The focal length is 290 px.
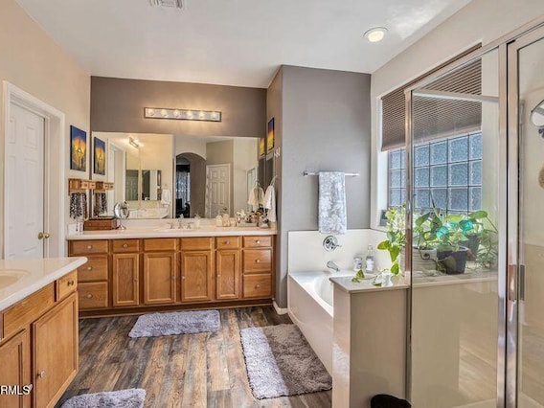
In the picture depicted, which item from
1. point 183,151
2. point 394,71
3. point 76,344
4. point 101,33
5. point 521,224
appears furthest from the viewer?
point 183,151

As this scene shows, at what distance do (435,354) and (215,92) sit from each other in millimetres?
3484

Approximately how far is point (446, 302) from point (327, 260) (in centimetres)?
167

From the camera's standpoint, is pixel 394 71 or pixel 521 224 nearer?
pixel 521 224

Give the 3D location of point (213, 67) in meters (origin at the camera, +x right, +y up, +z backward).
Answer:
(-0.64, 1.48, -3.19)

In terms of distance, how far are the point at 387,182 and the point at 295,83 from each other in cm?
149

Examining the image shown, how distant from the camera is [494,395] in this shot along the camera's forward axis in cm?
142

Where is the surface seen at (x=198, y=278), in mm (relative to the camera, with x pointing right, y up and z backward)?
(-817, -825, -3261)

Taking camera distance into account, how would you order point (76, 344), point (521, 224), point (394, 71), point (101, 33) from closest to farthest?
point (521, 224) < point (76, 344) < point (101, 33) < point (394, 71)

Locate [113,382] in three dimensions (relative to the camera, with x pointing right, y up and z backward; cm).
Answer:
(-110, -124, -203)

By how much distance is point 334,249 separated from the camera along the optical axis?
3.33m

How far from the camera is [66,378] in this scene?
1.78 m

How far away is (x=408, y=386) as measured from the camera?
5.23 ft

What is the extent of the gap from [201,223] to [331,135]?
1942 millimetres

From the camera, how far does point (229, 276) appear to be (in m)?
3.34

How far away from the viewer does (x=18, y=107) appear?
2.33 m

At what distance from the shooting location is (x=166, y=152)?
12.2ft

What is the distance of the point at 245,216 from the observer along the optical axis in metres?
3.84

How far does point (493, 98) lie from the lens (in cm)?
162

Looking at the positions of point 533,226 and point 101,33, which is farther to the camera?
point 101,33

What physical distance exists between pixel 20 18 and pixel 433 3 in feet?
9.90

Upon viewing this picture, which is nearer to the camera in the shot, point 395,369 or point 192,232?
point 395,369

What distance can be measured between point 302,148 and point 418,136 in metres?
1.53
